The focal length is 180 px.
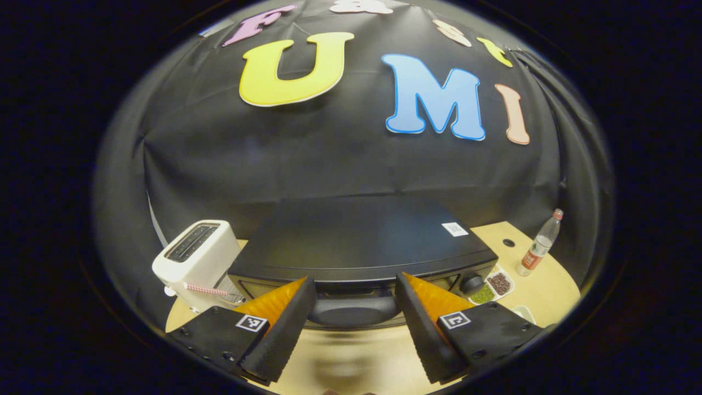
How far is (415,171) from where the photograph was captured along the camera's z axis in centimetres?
46.3

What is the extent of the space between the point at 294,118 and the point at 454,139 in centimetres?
45.1

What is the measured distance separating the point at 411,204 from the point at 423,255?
0.167 m

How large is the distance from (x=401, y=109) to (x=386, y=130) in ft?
0.269

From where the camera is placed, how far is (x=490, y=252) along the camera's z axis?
16.5 cm

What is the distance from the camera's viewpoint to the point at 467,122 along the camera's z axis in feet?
1.327

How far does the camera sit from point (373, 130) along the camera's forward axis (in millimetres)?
411

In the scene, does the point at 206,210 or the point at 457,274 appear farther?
the point at 206,210

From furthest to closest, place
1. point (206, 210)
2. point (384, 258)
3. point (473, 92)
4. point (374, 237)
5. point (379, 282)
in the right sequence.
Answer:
point (206, 210)
point (473, 92)
point (374, 237)
point (384, 258)
point (379, 282)

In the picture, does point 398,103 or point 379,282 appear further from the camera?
point 398,103

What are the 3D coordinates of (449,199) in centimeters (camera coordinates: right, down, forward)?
(31.8, -0.9, 50.5)

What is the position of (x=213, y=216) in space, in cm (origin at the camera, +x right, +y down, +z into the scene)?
(-48.9, 5.9, 47.9)

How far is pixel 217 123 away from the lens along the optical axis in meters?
0.346

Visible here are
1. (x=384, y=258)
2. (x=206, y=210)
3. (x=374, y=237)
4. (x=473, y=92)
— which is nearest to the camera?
(x=384, y=258)

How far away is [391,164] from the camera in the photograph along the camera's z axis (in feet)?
1.481

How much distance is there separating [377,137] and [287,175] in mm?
262

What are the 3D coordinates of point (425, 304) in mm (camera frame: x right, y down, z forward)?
(48, 75, 88)

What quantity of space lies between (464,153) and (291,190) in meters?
0.534

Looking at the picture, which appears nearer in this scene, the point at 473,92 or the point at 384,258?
the point at 384,258

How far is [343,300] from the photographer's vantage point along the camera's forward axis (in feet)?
0.446

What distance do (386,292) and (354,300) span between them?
4.0 cm

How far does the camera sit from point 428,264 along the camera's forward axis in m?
0.165

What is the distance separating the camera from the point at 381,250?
197 mm
